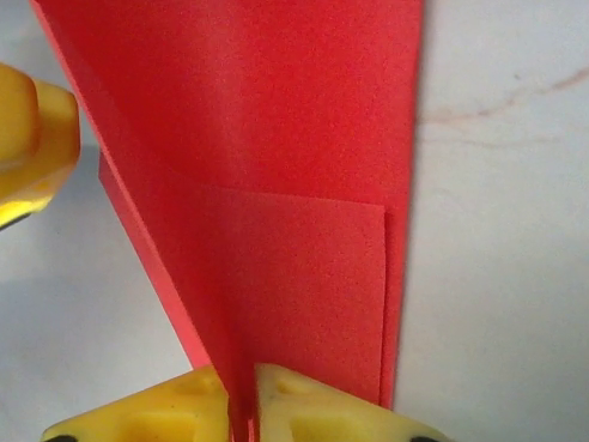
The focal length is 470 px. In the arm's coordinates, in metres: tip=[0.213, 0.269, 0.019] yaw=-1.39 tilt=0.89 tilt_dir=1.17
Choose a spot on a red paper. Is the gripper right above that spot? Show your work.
Red paper: at (263, 110)
Spot straight below the gripper: (276, 374)
Error right in the picture ≈ 0.001 m
Error up in the picture ≈ 0.055 m
Picture right, in the arm's axes = (cos(yaw), sin(yaw)) = (cos(-1.39), sin(-1.39)) = (0.180, -0.984)
Picture up, in the arm's axes = (-sin(yaw), cos(yaw)) = (0.984, 0.180)
Move = error right × picture right + error up × picture up = 0.001 × (0.180, -0.984) + 0.055 × (0.984, 0.180) = (0.054, 0.009) m
New position = tip + move = (0.213, 0.269) + (0.054, 0.009) = (0.267, 0.278) m
Length of the move = √(0.054² + 0.009²) = 0.055 m
Lined up (within 0.02 m)? 0.055 ≥ 0.02, so no
